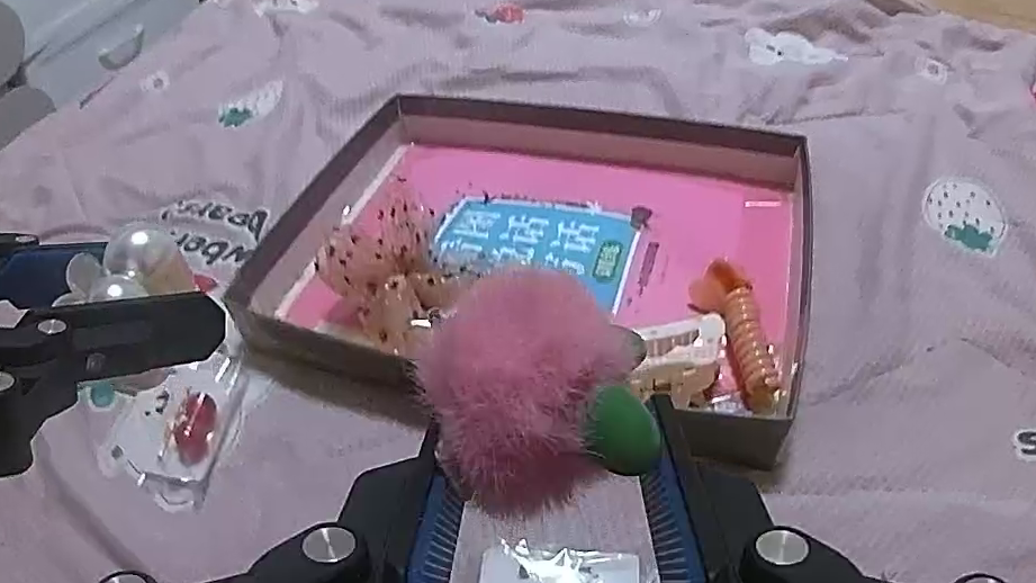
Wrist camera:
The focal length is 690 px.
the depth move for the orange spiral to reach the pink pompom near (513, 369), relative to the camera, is closer
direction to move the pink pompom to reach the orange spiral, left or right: right
